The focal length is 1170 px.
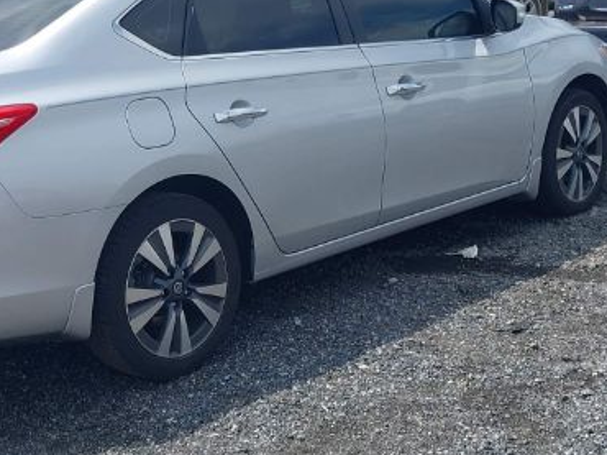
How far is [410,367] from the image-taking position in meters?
4.63

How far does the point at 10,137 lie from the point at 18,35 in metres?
0.57

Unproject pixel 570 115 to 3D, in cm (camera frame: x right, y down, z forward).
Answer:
(144, -61, 653)

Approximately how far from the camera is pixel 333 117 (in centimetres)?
499

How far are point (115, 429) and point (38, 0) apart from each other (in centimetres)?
170

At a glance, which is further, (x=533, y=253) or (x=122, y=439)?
(x=533, y=253)

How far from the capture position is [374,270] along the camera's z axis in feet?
19.2

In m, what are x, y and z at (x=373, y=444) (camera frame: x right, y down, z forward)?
(0.23, 0.73, 3.99)

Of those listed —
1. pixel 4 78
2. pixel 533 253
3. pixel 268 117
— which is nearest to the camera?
pixel 4 78

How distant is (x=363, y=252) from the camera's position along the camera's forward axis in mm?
6190

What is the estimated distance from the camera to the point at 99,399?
438 centimetres

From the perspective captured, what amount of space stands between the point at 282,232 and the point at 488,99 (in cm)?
154

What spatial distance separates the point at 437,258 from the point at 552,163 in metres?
0.90

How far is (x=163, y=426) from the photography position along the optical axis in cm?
415

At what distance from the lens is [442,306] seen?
17.4ft

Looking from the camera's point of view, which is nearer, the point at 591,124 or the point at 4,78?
the point at 4,78

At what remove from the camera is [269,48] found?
486 centimetres

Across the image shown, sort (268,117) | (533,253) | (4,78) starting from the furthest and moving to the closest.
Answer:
(533,253) → (268,117) → (4,78)

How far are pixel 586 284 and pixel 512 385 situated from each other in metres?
1.27

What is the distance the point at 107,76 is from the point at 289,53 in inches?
38.9

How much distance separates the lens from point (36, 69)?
405 cm

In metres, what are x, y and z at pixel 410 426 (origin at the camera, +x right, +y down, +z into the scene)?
(0.37, 0.69, 4.11)

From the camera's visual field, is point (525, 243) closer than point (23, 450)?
No
